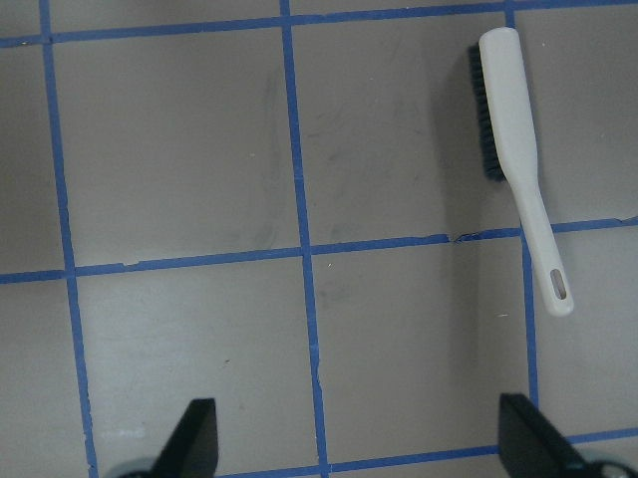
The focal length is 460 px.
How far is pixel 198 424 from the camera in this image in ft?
0.41

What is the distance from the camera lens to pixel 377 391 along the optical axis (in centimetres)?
50.2

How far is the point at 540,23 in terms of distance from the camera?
49.1cm

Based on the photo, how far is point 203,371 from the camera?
49.1 cm

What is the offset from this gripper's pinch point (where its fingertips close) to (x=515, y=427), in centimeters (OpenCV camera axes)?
(4.4, -0.4, -2.7)

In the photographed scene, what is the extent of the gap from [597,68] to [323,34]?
11.74 inches

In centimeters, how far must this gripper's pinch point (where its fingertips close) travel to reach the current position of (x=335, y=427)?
37.3

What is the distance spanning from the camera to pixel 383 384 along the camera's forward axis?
0.50 metres

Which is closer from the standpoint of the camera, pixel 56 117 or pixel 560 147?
pixel 56 117

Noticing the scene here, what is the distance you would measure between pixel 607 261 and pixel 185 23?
0.52 meters

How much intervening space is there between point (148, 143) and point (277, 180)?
0.14 metres

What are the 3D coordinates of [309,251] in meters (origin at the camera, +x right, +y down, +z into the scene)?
(-0.017, 0.017, 0.490)

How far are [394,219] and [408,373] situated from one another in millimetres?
169

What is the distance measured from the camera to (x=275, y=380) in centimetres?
49.5

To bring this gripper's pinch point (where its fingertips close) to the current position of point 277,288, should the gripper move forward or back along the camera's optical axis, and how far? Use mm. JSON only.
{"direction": "forward", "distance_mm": 331}

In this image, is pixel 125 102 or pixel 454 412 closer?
pixel 125 102

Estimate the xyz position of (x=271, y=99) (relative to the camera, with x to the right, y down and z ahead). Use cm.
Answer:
(-5.6, -14.3, 48.0)

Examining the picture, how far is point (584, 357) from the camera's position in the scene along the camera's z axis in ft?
1.68

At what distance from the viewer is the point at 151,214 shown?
0.48m

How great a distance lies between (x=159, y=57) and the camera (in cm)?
47.1

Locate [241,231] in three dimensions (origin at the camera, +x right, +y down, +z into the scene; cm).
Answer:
(-8.8, -0.5, 48.5)

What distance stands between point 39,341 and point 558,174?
580mm

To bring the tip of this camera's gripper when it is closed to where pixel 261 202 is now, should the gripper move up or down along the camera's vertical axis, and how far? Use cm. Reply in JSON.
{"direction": "up", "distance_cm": 9.5}

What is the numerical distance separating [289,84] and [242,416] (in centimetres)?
35.7

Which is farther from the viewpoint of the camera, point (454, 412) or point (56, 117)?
point (454, 412)
